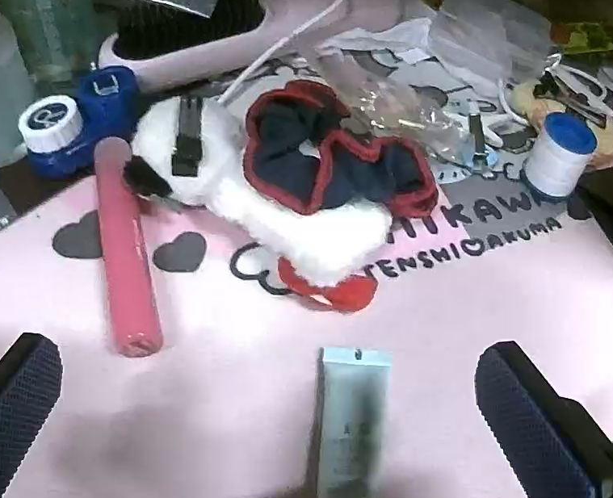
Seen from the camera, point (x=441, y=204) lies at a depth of 22.0 cm.
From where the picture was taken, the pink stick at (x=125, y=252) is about 17.4 cm away.
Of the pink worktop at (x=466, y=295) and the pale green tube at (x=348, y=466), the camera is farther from the pink worktop.
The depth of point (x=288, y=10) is 26.2 cm.
